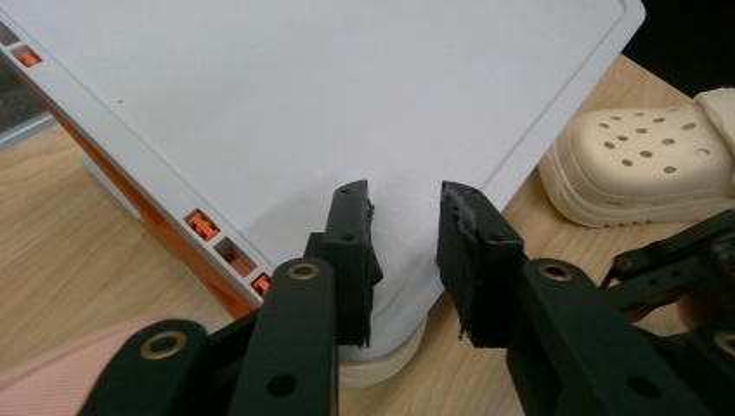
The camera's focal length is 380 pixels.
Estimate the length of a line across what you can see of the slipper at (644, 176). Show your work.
True size ≈ 10.1 cm
Edges: (633, 109), (652, 220)
Apparent size = √((652 − 633)² + (220 − 109)²) = 113 px
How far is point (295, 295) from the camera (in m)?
0.065
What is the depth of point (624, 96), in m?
0.433
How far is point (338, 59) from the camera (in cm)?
14.2
